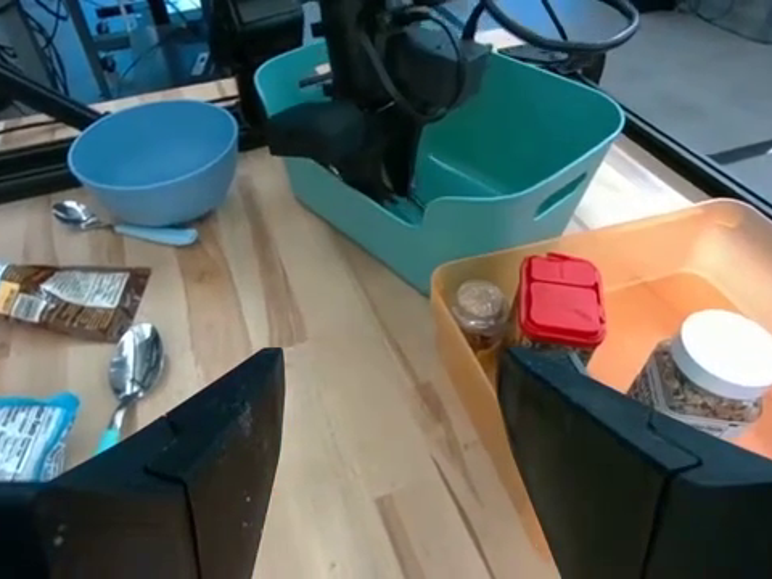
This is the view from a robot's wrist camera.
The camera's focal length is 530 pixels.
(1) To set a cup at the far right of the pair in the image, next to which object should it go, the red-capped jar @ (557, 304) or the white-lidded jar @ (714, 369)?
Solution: the white-lidded jar
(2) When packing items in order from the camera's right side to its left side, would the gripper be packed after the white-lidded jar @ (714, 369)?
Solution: yes
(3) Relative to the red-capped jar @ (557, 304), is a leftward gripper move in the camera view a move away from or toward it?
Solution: away from
